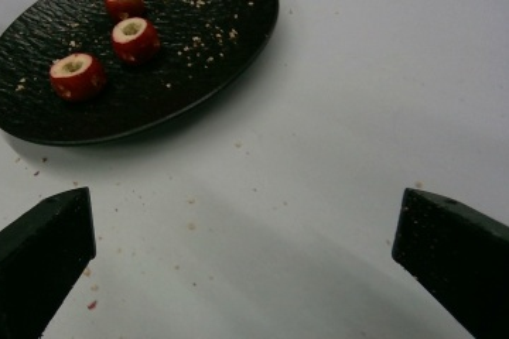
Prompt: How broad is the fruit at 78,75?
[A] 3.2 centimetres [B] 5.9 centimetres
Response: A

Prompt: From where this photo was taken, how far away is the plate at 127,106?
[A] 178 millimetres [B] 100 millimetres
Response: A

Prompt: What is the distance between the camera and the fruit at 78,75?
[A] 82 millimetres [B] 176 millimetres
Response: B

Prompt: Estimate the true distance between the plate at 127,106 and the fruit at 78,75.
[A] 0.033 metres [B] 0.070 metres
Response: A

